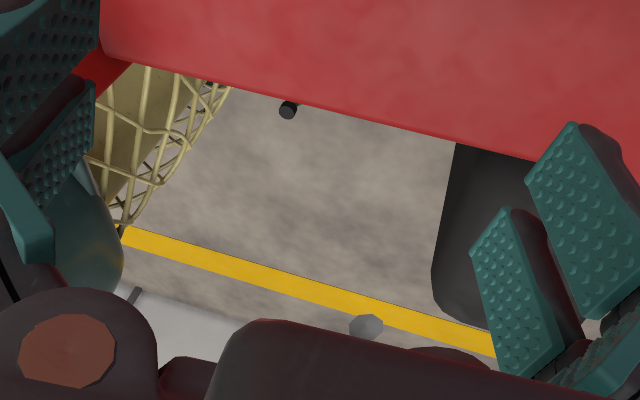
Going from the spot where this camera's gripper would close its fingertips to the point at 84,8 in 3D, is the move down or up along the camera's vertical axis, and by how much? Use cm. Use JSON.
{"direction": "up", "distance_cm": 2.1}

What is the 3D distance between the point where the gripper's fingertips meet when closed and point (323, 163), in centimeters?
135.7

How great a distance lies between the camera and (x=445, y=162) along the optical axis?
1355mm

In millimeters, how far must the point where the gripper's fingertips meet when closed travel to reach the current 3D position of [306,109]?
1253

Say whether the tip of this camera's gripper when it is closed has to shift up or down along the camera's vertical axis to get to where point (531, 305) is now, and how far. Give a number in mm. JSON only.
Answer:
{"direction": "down", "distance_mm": 43}

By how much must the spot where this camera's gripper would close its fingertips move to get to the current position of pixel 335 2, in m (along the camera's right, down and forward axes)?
(0.007, -0.071, 0.099)

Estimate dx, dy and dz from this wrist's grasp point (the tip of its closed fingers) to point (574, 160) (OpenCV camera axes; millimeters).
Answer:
(60, 8, -12)

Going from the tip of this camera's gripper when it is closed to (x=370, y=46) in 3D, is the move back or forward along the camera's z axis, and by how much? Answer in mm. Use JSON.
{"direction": "forward", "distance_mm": 109}

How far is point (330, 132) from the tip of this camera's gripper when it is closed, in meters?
1.275

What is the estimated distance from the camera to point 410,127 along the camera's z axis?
27.1 cm

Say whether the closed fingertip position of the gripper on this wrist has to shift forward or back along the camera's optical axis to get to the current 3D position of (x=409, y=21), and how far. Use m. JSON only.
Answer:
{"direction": "forward", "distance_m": 0.095}

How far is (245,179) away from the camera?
1.642m

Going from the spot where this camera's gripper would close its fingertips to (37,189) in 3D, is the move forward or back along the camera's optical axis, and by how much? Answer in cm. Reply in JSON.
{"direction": "back", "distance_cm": 2.4}

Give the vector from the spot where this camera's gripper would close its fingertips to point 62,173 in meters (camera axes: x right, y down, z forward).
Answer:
(-0.061, 0.011, -0.011)

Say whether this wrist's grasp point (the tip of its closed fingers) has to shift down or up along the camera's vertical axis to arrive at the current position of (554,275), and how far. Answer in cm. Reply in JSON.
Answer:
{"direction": "down", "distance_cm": 3.7}

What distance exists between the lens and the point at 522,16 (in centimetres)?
21.4

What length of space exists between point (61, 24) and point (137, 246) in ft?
7.116

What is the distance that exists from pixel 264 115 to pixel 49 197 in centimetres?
133.1

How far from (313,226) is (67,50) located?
1606 millimetres

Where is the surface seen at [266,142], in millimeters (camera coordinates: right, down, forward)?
(-153, -165, 1498)
